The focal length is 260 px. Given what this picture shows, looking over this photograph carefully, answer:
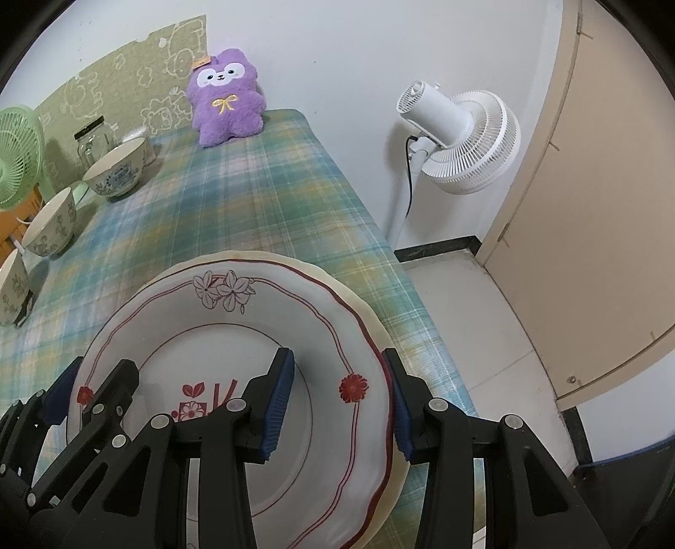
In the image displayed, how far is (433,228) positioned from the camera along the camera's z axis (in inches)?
40.37

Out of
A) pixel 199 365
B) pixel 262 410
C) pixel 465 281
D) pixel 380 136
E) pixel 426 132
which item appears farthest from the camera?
pixel 465 281

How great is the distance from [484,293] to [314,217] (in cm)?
108.5

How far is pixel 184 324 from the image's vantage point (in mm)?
141

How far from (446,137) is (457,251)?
85.7 centimetres

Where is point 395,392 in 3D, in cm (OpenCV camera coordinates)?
(2.2, 3.8, 8.9)

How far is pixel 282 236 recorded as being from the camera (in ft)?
0.765

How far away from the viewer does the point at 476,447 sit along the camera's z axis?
0.063 meters

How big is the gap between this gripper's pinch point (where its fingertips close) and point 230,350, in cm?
6.1

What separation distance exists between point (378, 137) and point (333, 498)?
734mm

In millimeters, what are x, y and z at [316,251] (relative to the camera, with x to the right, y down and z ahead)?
(-17, -32, 222)

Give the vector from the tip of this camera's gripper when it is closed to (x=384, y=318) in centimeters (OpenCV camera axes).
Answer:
(3.4, -1.6, 5.7)

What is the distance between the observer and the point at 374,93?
1.637 feet

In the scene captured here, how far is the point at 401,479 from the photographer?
0.081 meters

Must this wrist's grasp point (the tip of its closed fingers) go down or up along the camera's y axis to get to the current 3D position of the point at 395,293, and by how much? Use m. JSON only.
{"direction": "up", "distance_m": 0.034}

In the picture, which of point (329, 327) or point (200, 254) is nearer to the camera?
point (329, 327)

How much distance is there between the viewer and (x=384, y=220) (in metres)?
0.889

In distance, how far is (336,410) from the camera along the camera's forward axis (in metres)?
0.104

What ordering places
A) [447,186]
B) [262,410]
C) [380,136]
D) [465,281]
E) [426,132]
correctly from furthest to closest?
[465,281] > [380,136] > [447,186] > [426,132] > [262,410]

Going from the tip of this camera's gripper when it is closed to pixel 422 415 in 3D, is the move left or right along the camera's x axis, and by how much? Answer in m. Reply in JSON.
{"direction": "right", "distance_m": 0.027}

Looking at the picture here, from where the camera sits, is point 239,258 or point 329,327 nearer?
point 329,327

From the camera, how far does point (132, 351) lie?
12.3cm

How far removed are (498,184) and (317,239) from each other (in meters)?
0.992

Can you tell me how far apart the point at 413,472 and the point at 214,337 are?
0.474 ft

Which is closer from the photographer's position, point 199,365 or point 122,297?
point 199,365

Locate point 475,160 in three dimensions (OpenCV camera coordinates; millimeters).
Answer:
(274, -254, 413)
